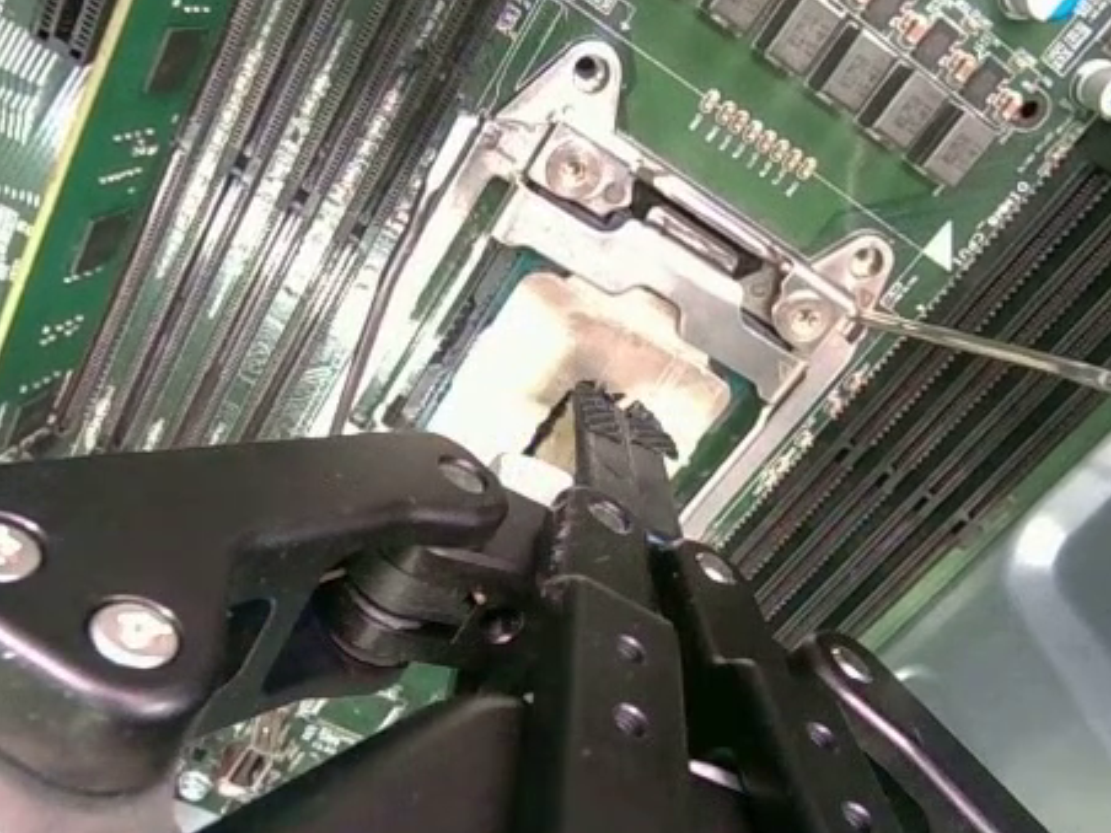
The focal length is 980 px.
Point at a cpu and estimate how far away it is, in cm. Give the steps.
Location: (541, 345)
Edge pixels: (461, 366), (707, 360)
Apparent span = √((707 − 461)² + (366 − 360)²) = 246 px
True span ≈ 4.2 cm
Depth = focal length × true span ÷ apparent span = 980 × 4.2 ÷ 246 = 16.7 cm
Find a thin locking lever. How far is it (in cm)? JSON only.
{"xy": [1077, 372], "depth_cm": 17.0}
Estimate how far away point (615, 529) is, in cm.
12.9
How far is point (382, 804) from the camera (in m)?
0.070
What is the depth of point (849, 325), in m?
0.167
